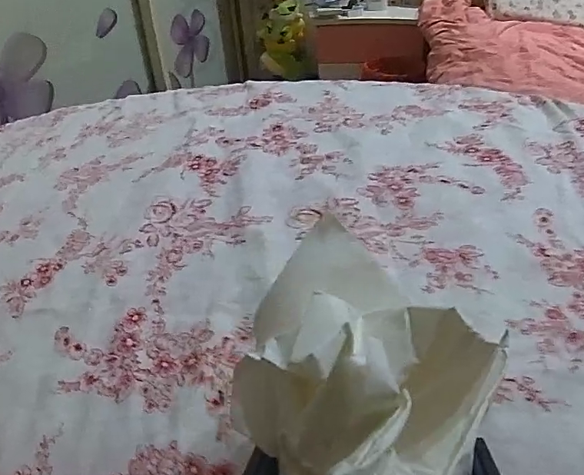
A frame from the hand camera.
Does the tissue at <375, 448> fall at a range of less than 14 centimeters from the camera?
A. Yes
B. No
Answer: A
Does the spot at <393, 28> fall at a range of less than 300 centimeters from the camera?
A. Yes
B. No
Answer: A
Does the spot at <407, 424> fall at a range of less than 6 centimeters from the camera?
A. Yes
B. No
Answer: B
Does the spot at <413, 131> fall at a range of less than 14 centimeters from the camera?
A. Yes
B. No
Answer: B
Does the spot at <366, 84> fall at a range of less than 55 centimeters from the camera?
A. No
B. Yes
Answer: B
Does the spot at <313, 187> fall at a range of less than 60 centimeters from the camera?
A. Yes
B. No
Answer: A
